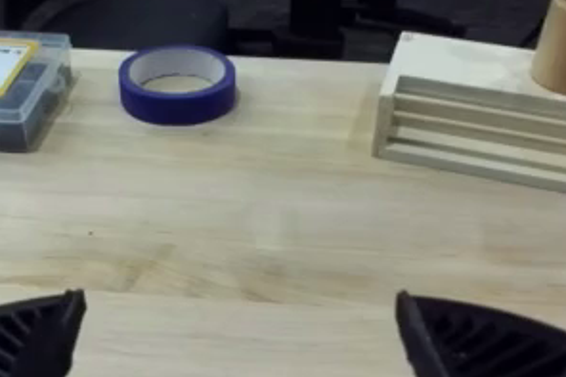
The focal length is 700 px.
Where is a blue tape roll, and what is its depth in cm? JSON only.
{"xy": [194, 108], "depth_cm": 54.3}
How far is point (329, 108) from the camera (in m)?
0.576
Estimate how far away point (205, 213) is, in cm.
46.7
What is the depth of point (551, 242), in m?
0.451
